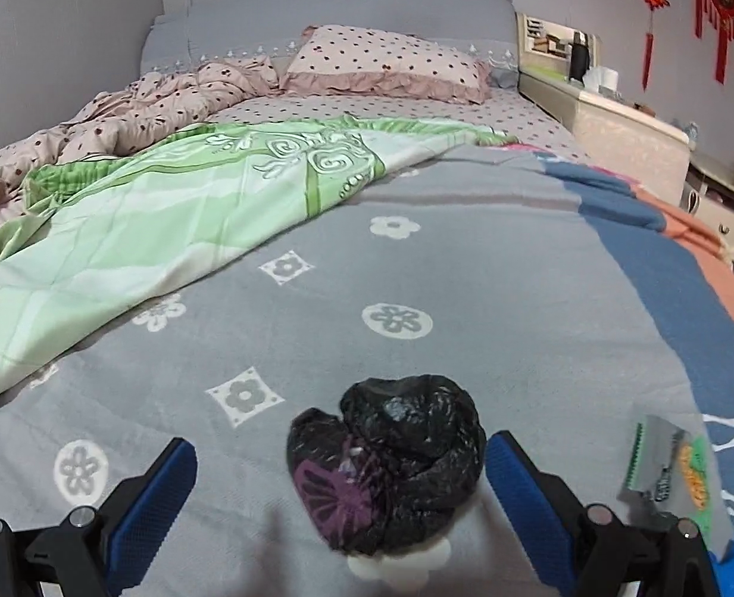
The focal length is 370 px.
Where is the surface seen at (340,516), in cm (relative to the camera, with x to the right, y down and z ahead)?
(-0.9, 8.2, 12.1)

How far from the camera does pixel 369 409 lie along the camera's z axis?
0.446 feet

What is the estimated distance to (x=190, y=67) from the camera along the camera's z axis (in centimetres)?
150.4

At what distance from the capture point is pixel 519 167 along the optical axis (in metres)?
0.469

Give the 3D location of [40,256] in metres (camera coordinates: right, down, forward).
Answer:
(-0.382, -0.064, 0.303)

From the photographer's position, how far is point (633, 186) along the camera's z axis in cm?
41.8

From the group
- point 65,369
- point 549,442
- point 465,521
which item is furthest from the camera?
point 65,369

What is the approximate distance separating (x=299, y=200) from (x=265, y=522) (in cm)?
31.0

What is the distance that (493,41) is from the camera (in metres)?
1.321

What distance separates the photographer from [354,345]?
0.773 ft

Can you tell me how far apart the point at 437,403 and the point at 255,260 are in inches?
9.26

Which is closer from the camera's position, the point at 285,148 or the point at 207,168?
the point at 207,168

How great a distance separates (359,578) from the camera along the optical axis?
12.8cm

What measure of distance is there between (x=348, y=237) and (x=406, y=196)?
0.346 feet

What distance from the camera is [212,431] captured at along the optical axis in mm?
185

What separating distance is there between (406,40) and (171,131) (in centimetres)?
99.8

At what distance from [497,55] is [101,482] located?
188.0 centimetres

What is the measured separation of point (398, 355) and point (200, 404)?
0.418 feet

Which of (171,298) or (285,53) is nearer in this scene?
(171,298)

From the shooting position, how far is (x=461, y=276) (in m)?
0.290

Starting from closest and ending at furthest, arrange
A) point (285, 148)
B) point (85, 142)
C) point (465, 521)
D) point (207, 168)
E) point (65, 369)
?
1. point (465, 521)
2. point (65, 369)
3. point (207, 168)
4. point (285, 148)
5. point (85, 142)

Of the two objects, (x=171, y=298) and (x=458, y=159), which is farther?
(x=458, y=159)

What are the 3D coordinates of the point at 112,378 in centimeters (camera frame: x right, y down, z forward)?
(-18.1, 5.3, 21.0)
